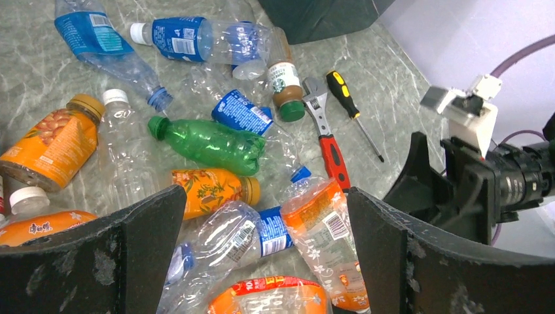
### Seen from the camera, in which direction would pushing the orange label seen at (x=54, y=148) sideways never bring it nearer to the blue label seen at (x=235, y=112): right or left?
Left

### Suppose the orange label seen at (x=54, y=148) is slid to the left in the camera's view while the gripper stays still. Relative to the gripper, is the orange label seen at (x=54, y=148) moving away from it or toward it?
Away from it

